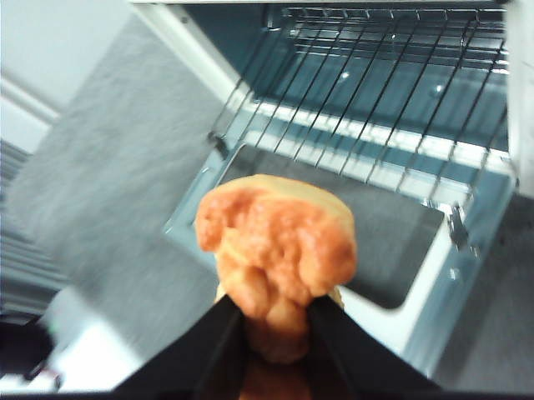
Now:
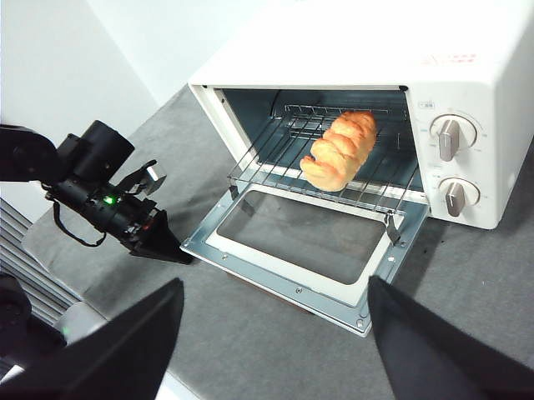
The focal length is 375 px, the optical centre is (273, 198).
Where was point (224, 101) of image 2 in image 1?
[186, 20]
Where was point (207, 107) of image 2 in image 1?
[163, 32]
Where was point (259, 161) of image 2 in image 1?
[255, 97]
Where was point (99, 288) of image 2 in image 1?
[85, 271]
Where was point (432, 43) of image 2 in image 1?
out of view
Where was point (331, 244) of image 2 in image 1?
[361, 225]
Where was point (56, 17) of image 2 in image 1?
out of view
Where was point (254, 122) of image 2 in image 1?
[240, 44]
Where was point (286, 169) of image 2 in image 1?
[295, 111]
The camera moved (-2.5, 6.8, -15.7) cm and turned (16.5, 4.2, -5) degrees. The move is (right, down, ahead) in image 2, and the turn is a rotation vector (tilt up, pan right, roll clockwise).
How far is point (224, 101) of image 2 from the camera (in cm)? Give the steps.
Match in image 1: (186, 20)
Lens distortion: small
Corrected for the turn = (186, 20) rotated by (-16.5, -4.2, 5) degrees = (176, 130)
Shift in x = 176 − 224 = -48 px
Pixels from centre = 176 − 273 = -97 px
Depth = (focal length × move right − pixels from centre × move ahead) ÷ shift = (375 × (-2.5) − (-97) × (-15.7)) ÷ (-48) = (-937.5 − 1522.9) ÷ (-48) = -2460.4 ÷ (-48) = 51.3 cm
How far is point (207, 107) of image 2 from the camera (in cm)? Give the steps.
Match in image 1: (163, 32)
Lens distortion: small
Corrected for the turn = (163, 32) rotated by (-16.5, -4.2, 5) degrees = (152, 138)
Shift in x = 152 − 207 = -55 px
Pixels from centre = 152 − 273 = -121 px
Depth = (focal length × move right − pixels from centre × move ahead) ÷ shift = (375 × (-2.5) − (-121) × (-15.7)) ÷ (-55) = (-937.5 − 1899.7) ÷ (-55) = -2837.2 ÷ (-55) = 51.6 cm
